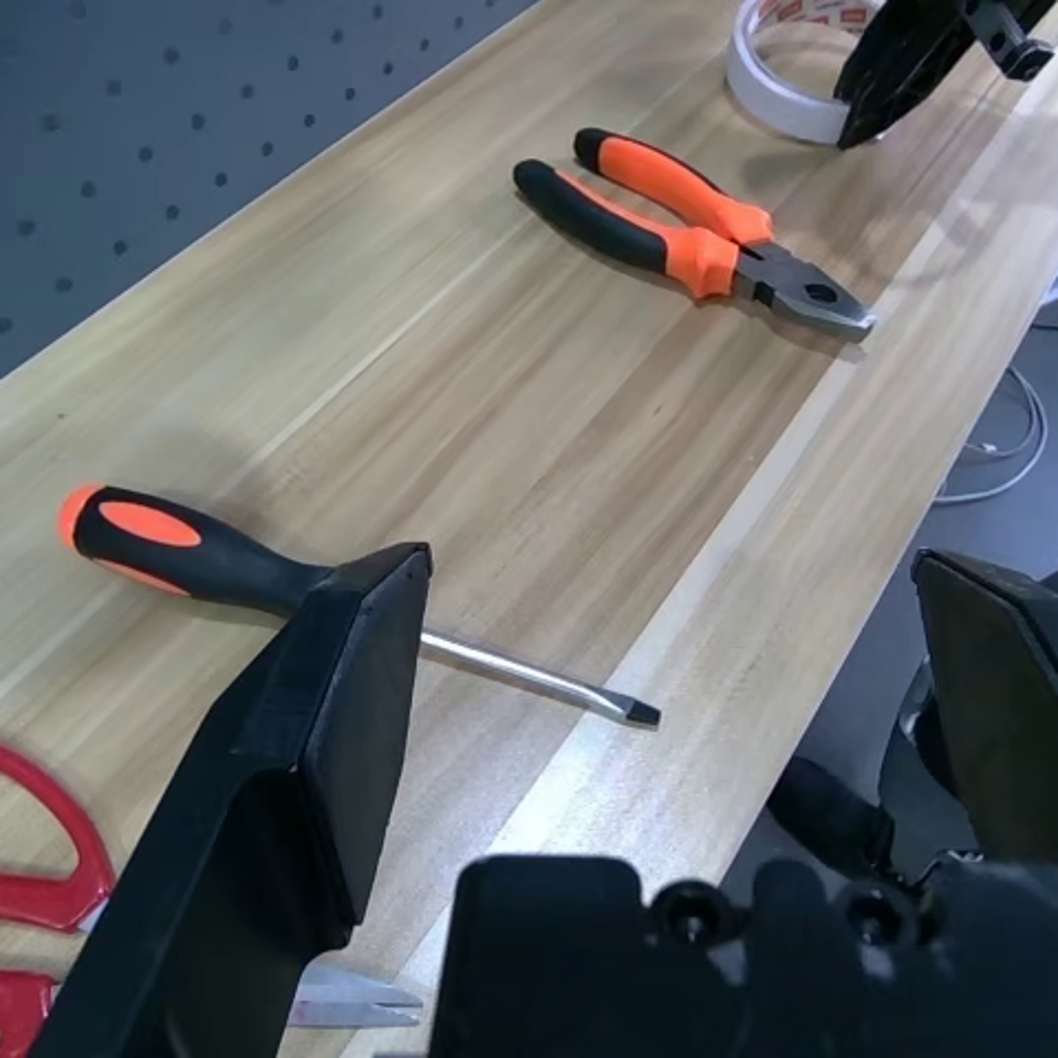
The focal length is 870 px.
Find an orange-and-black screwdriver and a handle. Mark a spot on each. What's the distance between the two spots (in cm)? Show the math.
Orange-and-black screwdriver: pixel (726, 254), depth: about 31.4 cm
Handle: pixel (157, 541), depth: about 23.9 cm
Offset across the image: about 19.7 cm
Depth offset = 31.4 - 23.9 = 7.5 cm
Total distance = sqrt(offset across the image^2 + depth offset^2) = sqrt(19.7^2 + 7.5^2) = 21.1 cm
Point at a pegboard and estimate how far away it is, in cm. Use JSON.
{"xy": [89, 133], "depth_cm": 28.3}
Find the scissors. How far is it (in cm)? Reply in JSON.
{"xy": [9, 1001], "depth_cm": 19.3}
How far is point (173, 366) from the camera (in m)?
0.30
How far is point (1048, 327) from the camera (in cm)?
117.6
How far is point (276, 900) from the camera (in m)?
0.08
